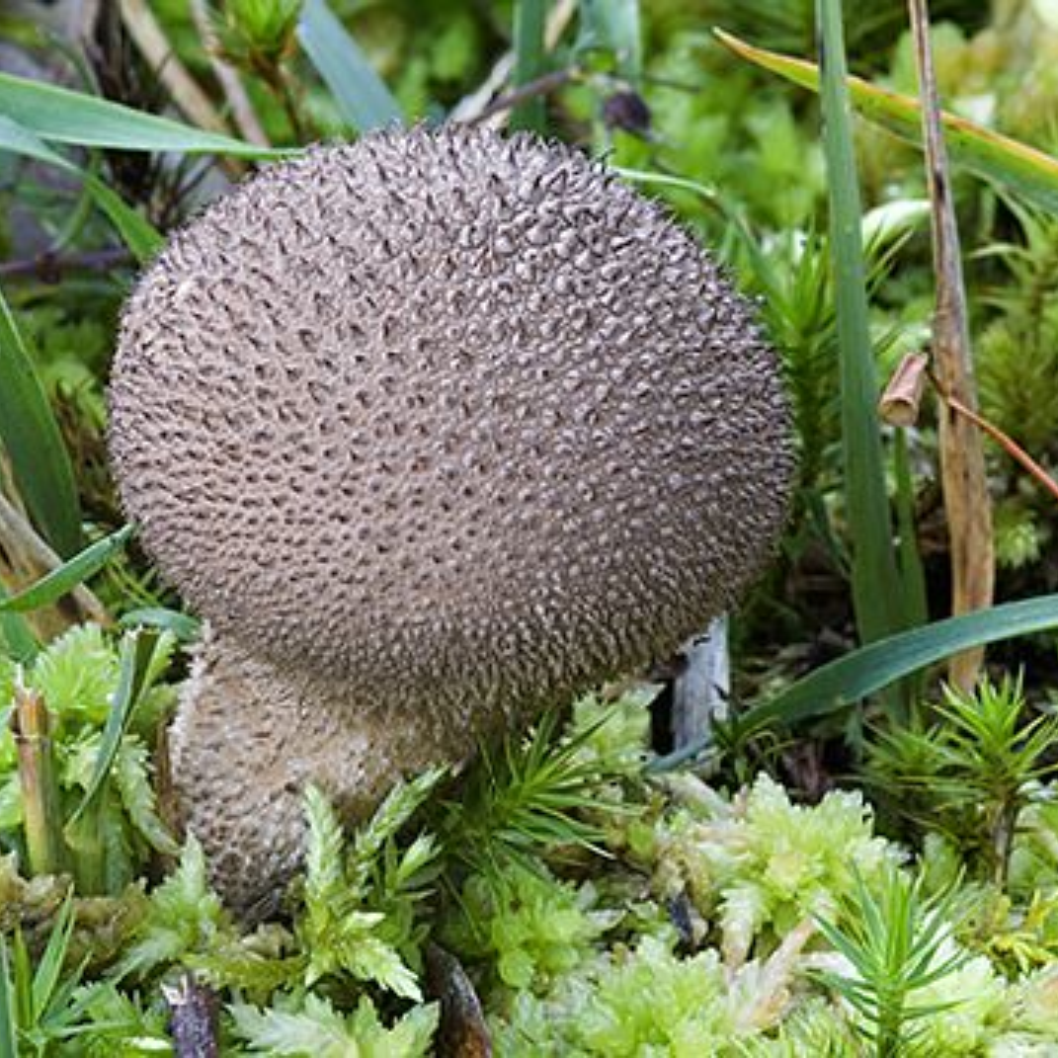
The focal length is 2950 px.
Give your best guess for how wide the puffball mushroom located at column 431, row 466 is.
A) 2.1 in
B) 1.5 in
C) 3.1 in
Answer: B) 1.5 in
how far away is the small green plant located at column 366, row 890 from the camera in this shot
A) 9.1 in
B) 6.1 in
Answer: B) 6.1 in
